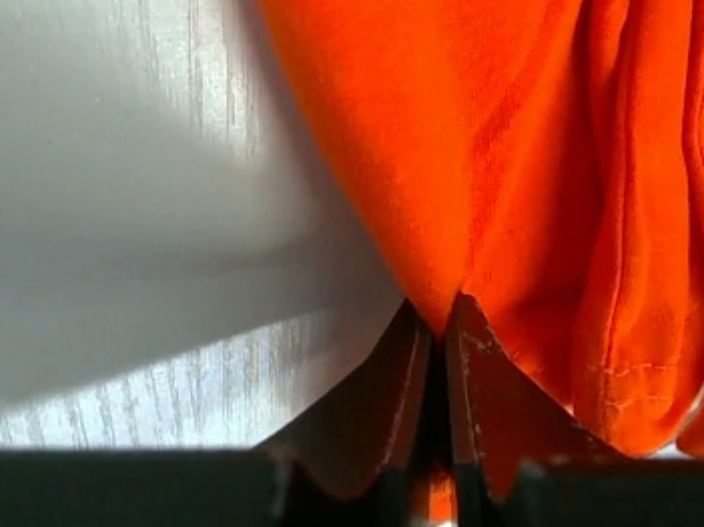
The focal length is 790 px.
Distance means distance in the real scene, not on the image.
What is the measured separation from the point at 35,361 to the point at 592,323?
9.8cm

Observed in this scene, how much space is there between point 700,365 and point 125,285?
0.416ft

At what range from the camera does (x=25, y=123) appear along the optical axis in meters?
0.105

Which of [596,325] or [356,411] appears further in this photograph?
[596,325]

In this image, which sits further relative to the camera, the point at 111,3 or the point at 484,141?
the point at 484,141

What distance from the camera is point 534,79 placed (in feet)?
0.445

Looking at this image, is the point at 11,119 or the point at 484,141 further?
the point at 484,141

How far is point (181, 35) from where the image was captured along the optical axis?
0.360 feet

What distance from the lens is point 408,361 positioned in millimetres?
106

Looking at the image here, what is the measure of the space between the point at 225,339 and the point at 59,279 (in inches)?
1.20

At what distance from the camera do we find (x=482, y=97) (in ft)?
0.435

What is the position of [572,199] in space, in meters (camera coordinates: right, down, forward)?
(0.044, -0.013, 0.152)

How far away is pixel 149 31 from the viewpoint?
10.8 centimetres

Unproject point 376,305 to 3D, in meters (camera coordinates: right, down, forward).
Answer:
(0.005, 0.008, 0.153)

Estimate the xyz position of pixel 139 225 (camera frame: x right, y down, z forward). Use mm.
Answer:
(-31, -6, 120)

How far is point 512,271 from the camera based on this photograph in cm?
15.1

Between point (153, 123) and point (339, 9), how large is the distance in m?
0.031

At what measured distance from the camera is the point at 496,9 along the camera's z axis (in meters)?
0.127

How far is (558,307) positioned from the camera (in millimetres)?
158

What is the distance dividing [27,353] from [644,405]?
11.5cm

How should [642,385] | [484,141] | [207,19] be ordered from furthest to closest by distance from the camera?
[642,385] → [484,141] → [207,19]

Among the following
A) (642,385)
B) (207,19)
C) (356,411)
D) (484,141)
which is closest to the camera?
(356,411)
